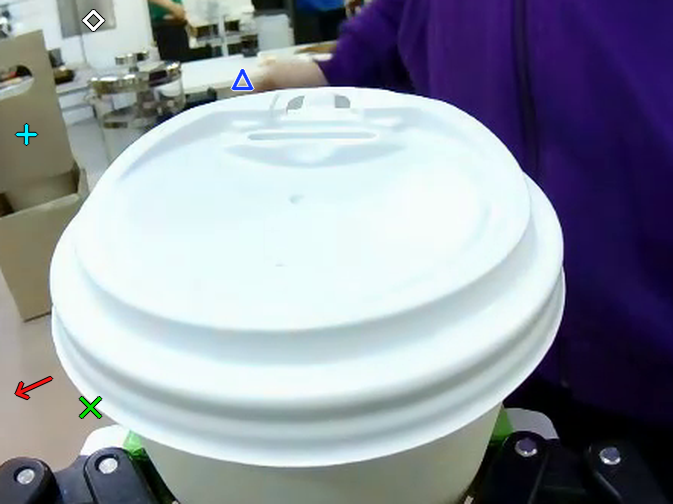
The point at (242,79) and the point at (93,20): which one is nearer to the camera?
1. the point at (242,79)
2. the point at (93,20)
1
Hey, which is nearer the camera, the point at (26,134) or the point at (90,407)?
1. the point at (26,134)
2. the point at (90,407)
2
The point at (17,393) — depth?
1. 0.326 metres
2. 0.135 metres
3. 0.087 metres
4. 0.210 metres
1
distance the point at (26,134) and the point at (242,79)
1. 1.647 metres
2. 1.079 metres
2
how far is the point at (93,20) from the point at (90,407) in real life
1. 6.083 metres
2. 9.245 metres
1
